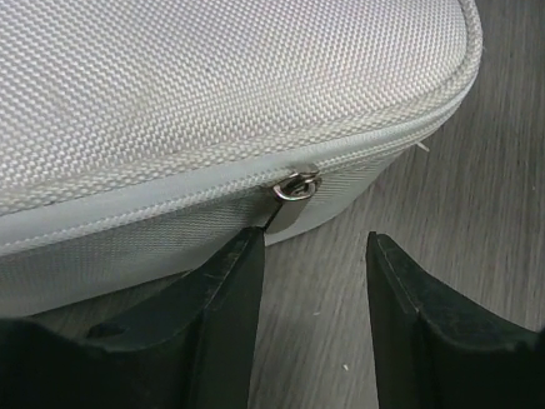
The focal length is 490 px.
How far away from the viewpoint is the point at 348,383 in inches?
7.47

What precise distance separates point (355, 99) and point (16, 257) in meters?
0.088

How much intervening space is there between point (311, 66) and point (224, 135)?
3.0cm

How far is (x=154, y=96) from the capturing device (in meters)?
0.112

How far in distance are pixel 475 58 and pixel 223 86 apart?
77 mm

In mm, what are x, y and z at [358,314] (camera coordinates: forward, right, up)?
(200, 35, -45)

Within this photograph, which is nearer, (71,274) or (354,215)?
(71,274)

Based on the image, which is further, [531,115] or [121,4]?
[531,115]

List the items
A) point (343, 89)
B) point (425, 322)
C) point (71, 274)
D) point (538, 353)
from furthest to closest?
point (71, 274) → point (343, 89) → point (425, 322) → point (538, 353)

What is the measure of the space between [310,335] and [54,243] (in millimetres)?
113

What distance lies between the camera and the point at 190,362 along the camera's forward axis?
0.239ft

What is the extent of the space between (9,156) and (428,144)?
0.188m

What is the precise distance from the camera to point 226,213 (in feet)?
0.458

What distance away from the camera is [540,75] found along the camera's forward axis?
27.1cm

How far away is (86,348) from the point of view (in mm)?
45

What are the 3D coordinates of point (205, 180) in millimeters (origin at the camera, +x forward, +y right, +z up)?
(110, -15, 5)

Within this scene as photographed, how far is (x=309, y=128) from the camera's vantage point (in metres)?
0.116

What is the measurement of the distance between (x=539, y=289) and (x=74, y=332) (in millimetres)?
199

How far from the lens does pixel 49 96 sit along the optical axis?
10.7cm

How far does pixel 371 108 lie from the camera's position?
122mm

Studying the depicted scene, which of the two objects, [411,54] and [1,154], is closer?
[1,154]

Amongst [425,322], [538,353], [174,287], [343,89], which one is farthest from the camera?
[343,89]

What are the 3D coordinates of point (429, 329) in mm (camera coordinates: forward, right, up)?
(73, 24, -19)
